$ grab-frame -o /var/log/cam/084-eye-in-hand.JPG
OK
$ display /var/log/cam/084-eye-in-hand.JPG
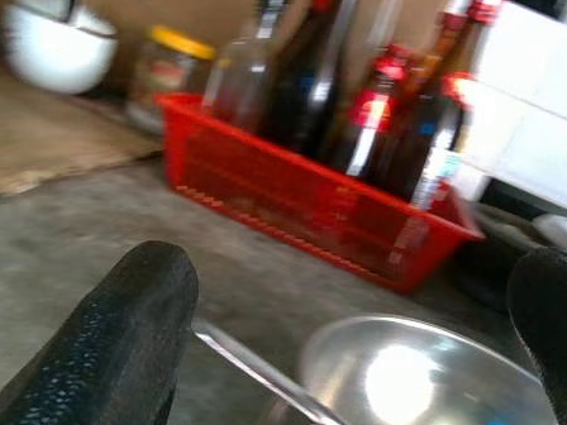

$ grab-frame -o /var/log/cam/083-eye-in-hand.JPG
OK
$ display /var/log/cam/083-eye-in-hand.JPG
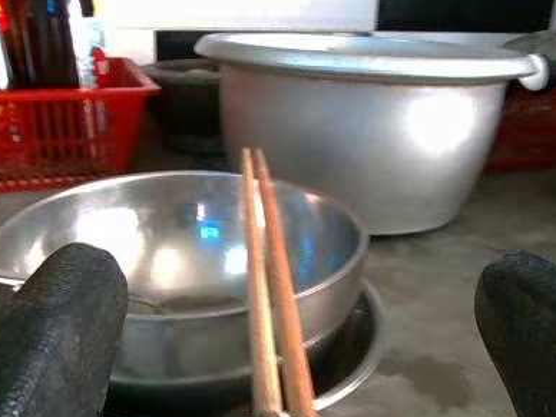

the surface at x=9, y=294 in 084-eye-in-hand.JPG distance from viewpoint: 27 cm.
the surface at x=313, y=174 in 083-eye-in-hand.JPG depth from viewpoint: 39 cm.
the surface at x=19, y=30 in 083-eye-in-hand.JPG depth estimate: 46 cm.
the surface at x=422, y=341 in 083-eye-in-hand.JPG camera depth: 29 cm.
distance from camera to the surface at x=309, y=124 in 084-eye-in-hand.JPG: 48 cm.
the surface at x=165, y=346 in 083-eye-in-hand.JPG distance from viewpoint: 18 cm.
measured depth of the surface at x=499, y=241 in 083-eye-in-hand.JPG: 42 cm.
